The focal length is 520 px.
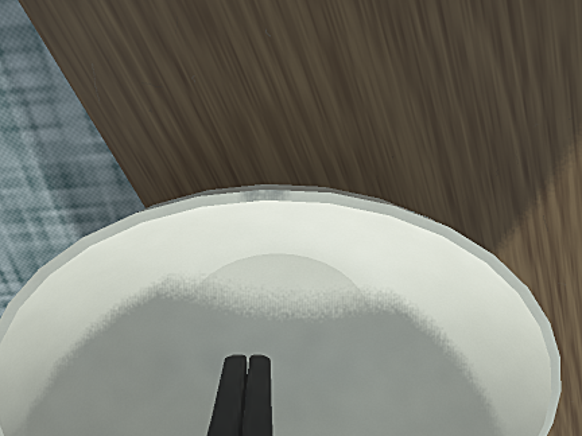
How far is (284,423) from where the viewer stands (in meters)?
0.24

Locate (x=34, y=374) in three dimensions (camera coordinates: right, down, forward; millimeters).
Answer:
(-88, 54, 177)

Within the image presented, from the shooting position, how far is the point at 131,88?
16.5 centimetres

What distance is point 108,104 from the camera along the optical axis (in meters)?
0.17

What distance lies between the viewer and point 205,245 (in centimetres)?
19.0

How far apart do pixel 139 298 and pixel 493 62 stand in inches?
5.88

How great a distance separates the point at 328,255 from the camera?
19.6 cm

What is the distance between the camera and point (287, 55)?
161 mm

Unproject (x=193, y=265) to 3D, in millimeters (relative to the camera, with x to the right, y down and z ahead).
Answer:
(-37, 18, 196)

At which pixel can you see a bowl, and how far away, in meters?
(345, 334), 0.218 meters

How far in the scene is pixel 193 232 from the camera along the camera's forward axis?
0.18m

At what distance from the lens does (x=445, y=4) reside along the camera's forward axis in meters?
0.15
